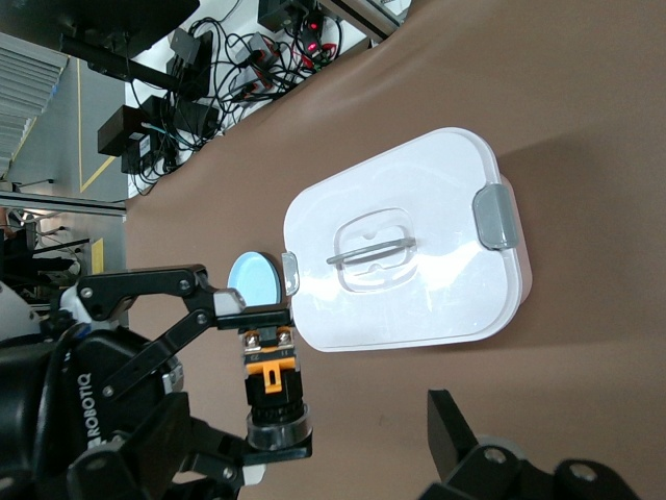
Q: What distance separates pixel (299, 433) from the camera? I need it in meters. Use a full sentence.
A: Pixel (299, 433) sits 0.212 m from the camera.
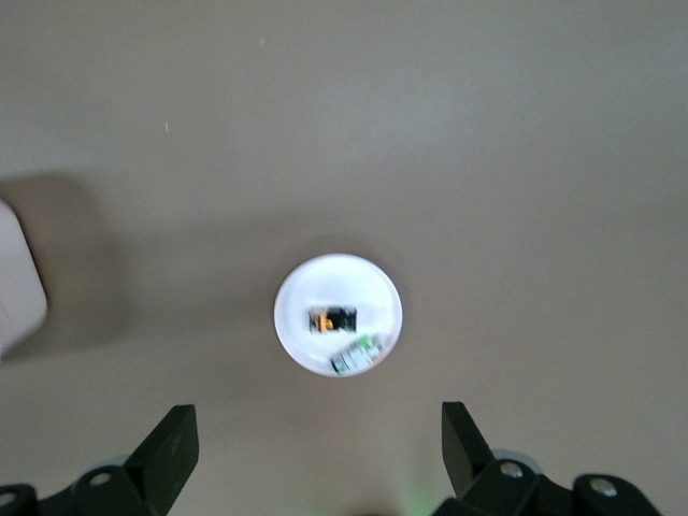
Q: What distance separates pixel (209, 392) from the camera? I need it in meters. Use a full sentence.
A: Pixel (209, 392) sits 0.640 m from the camera.
